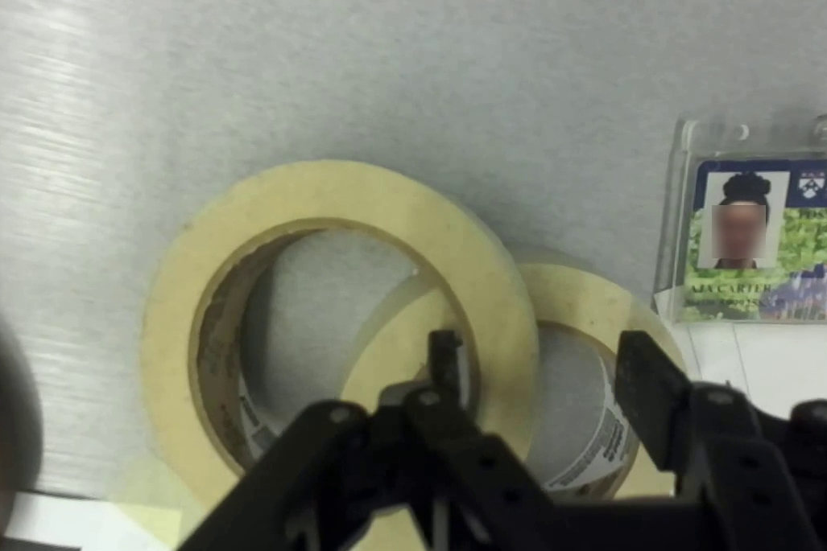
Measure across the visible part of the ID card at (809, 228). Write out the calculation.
Physical span ≈ 5.5 cm
Edges: (809, 159), (809, 320)
Apparent span = 320 - 159 = 161 px
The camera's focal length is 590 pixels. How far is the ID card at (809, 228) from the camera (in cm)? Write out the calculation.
Depth = focal length · physical span / apparent span = 590 · 5.5 / 161 = 20.2 cm
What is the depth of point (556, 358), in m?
0.210
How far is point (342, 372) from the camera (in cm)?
20.7
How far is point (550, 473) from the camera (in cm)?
22.4
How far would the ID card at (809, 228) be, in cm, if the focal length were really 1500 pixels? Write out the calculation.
Depth = focal length · physical span / apparent span = 1500 · 5.5 / 161 = 51.2 cm
